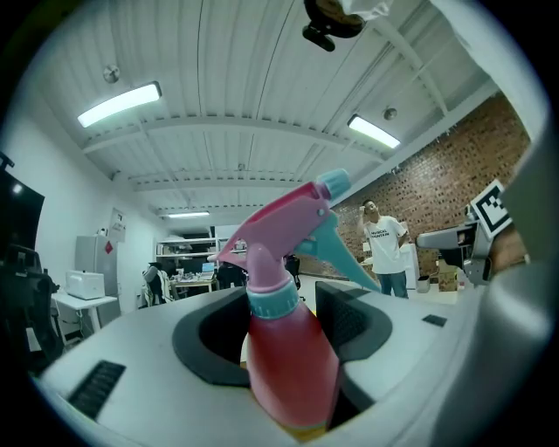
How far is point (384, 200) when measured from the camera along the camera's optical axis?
2.51 m

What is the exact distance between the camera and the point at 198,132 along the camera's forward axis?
1459mm

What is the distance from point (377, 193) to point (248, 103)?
3.11 meters

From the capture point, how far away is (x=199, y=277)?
259.3 centimetres

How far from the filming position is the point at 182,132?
1.37m

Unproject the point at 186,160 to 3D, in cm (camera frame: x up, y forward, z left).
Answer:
(105.3, 186.6, 162.2)

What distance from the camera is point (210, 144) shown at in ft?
5.63

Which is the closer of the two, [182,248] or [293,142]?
[293,142]

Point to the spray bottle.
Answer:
(293, 367)

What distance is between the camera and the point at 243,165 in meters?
2.33

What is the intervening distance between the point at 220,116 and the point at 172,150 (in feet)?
3.30

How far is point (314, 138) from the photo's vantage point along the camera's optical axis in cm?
175.3

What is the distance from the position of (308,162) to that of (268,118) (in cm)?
126.5

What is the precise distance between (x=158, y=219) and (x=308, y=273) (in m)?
5.65

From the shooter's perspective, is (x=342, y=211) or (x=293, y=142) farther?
(x=342, y=211)

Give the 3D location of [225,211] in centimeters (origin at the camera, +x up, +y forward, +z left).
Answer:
(28.9, 380.5, 166.2)

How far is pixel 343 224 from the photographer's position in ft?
11.93

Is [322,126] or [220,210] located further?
[220,210]
